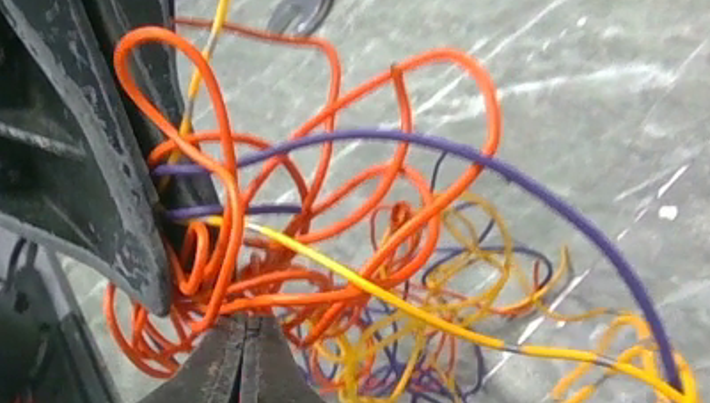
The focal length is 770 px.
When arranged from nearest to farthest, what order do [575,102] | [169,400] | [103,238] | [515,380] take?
[169,400] → [103,238] → [515,380] → [575,102]

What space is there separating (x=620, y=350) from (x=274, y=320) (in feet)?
0.67

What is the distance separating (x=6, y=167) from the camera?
18.2 centimetres

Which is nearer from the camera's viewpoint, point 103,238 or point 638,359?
point 103,238

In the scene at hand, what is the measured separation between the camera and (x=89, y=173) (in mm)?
160

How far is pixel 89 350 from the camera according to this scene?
1.585 feet

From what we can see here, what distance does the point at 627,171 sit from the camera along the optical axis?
13.50 inches

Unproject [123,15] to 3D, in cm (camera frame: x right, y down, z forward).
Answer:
(-4.9, -3.9, 16.0)

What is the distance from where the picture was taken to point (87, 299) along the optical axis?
0.52m

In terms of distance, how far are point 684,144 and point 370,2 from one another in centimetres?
25.3

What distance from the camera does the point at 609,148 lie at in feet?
1.16

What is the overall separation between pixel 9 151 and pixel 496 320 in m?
0.22

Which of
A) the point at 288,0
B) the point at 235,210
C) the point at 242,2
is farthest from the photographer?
the point at 242,2

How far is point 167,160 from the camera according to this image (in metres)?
0.15

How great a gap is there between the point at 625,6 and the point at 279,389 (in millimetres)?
349

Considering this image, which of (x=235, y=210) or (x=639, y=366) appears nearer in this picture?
(x=235, y=210)

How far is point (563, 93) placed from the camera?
0.39m

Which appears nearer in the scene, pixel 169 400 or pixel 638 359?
pixel 169 400

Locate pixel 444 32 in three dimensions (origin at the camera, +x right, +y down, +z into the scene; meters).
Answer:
(0.051, -0.098, 0.463)

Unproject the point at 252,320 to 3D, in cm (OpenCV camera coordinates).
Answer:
(-1.8, 2.1, 13.4)

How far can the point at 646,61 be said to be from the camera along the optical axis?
1.216 ft

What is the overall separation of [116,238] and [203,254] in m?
0.02
